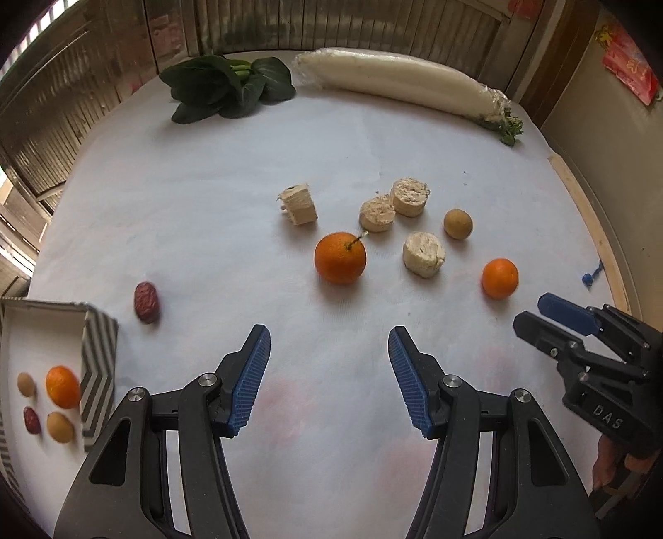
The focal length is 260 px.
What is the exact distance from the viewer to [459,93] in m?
0.25

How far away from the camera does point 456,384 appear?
0.07 meters

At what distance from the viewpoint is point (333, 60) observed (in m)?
0.23

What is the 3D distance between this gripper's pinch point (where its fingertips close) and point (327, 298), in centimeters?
3.6

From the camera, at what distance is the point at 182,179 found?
0.646 feet

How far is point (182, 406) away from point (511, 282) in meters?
0.20

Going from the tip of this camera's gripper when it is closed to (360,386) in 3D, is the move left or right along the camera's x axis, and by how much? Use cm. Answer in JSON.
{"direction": "right", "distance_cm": 1.9}

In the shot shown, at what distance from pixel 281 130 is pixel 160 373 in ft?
0.79

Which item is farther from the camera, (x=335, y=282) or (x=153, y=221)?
(x=153, y=221)

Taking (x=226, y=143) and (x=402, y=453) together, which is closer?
(x=402, y=453)

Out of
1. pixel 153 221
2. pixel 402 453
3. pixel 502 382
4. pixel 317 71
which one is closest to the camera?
pixel 402 453

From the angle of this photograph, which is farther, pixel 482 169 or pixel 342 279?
pixel 482 169

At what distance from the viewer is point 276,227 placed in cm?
18.2

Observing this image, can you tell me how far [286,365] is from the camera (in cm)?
14.2

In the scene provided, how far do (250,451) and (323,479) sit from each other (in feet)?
0.15

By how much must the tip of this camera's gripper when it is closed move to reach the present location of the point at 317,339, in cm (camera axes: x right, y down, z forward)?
(-0.6, 0.6, 2.0)

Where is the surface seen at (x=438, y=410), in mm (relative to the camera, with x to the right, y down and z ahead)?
(34, 44, 66)

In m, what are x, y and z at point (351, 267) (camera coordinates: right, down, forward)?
(0.013, -0.002, 0.147)

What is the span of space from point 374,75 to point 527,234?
256 millimetres

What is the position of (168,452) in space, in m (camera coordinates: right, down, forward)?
(-0.102, 0.115, 0.107)

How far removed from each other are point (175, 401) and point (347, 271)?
0.11m

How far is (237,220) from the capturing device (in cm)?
18.1

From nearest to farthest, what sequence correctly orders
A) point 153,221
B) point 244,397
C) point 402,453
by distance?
point 244,397 < point 402,453 < point 153,221

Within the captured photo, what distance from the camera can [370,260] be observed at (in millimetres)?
176

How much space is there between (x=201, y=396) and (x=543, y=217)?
356mm

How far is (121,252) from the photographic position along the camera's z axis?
0.530 ft

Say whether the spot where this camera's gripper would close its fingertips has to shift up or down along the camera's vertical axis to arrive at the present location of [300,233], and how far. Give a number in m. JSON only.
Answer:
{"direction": "up", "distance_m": 0.062}
